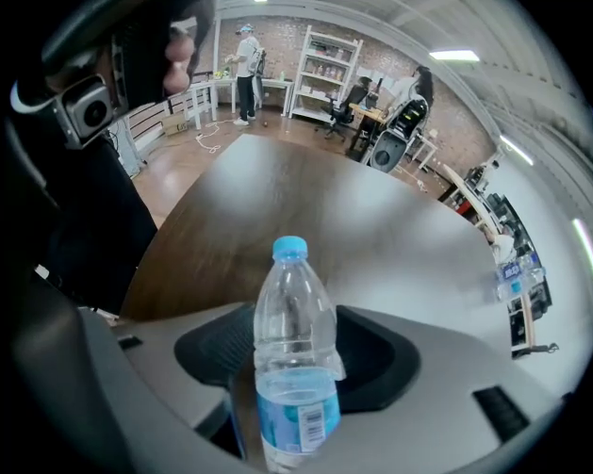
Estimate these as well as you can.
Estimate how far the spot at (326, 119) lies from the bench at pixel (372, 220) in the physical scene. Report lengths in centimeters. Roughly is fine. 361
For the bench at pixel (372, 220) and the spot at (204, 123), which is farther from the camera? spot at (204, 123)
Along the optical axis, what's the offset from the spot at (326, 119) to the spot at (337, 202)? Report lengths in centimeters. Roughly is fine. -238
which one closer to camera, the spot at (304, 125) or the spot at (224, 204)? spot at (224, 204)
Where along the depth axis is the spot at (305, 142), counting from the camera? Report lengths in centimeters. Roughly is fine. 219
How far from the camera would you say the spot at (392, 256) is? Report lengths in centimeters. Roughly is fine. 21
